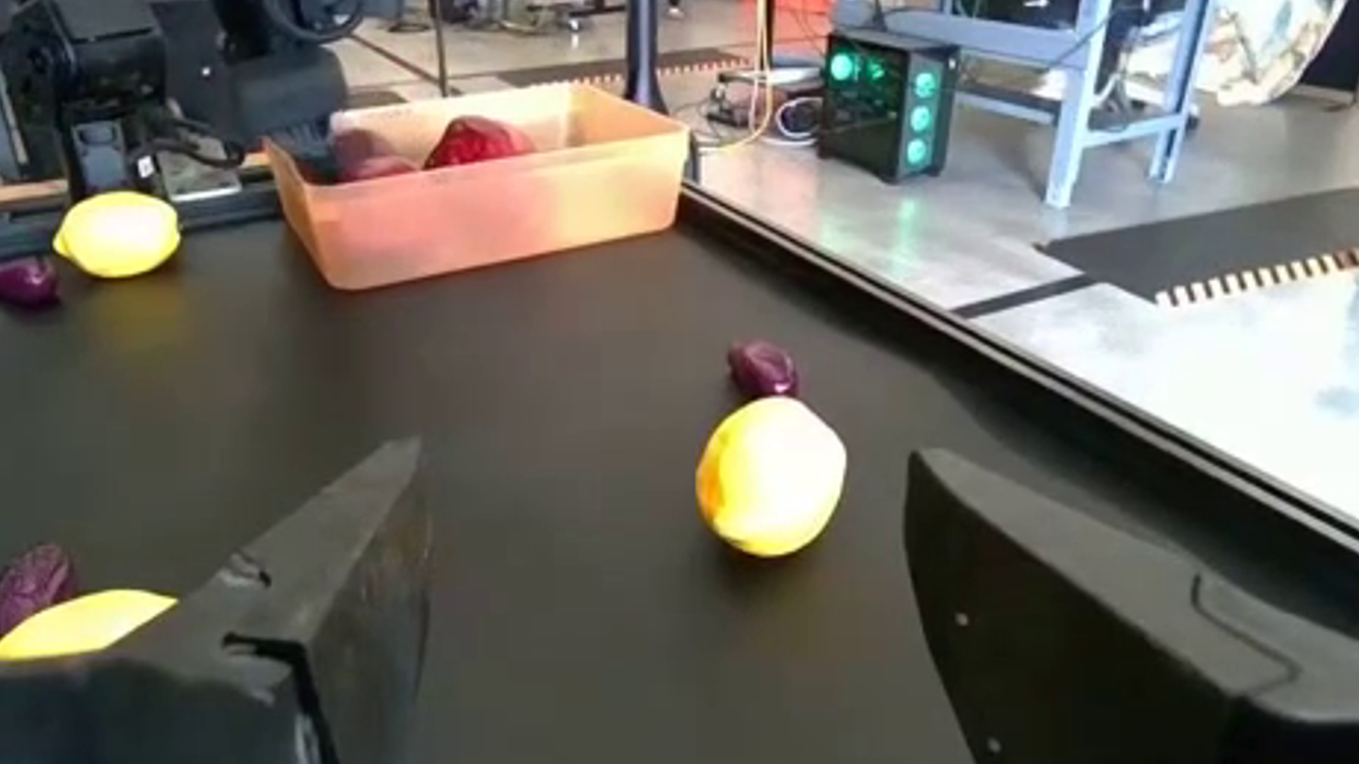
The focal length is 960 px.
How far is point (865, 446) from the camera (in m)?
0.408
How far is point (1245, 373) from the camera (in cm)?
224.2
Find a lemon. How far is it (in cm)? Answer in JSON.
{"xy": [92, 620], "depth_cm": 26.1}
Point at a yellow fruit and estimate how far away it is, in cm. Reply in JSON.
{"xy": [767, 485], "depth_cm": 33.3}
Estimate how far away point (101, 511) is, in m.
0.378
